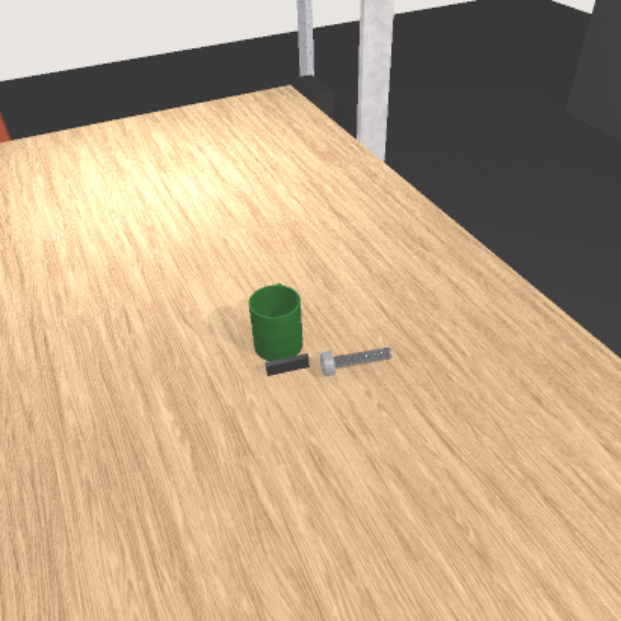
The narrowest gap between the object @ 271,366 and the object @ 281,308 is 14 mm.
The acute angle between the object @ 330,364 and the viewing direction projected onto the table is 80 deg.
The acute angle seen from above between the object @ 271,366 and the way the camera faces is 76 deg.
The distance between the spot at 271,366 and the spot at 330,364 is 92 mm.
